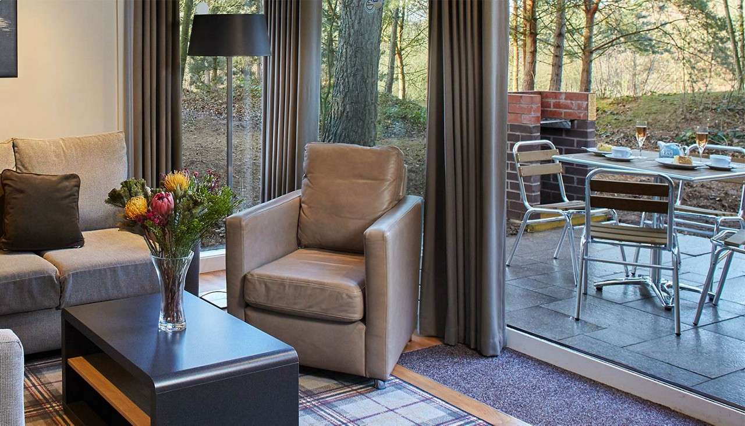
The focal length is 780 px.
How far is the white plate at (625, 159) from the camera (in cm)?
324.4
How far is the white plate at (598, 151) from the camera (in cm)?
335.5
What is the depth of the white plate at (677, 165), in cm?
317.6
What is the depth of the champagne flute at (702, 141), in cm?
293.8
